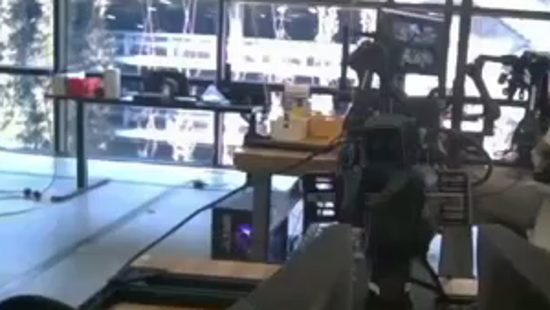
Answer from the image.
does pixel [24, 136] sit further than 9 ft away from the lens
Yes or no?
Yes.

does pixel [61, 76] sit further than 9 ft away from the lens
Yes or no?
Yes.

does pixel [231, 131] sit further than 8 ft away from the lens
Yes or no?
Yes.

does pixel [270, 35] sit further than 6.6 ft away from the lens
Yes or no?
Yes.

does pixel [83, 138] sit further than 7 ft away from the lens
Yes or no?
Yes.

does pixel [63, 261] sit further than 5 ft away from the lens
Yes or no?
Yes.

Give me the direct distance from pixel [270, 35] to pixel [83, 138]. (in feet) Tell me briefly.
distance from pixel [270, 35] to pixel [83, 138] is roughly 5.5 ft

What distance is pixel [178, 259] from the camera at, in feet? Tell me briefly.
The camera depth at pixel [178, 259] is 3.3 ft.

